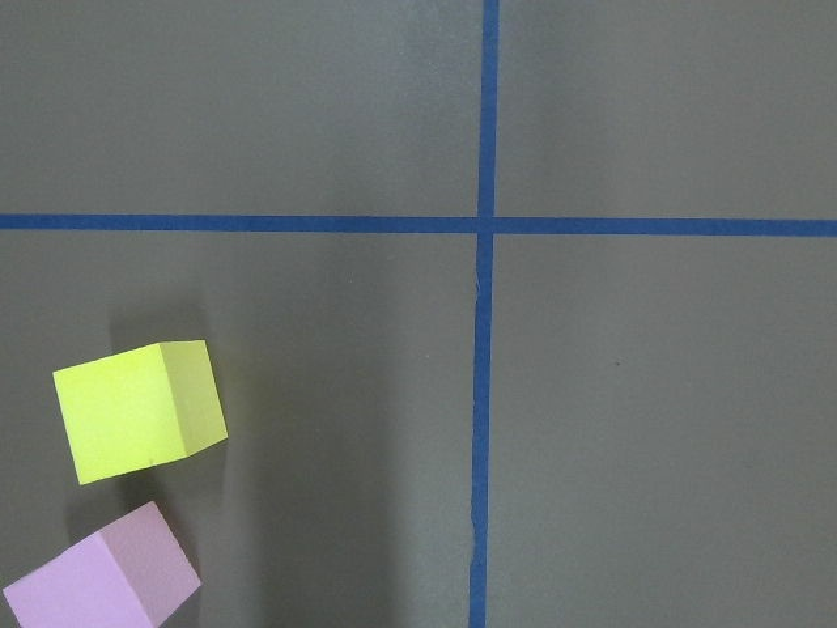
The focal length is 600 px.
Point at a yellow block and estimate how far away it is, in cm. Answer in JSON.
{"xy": [140, 408], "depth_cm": 31.8}
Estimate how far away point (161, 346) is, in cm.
32.1
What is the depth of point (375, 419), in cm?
37.2
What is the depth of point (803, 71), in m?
0.36
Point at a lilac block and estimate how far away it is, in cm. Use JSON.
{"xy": [126, 576], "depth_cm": 31.6}
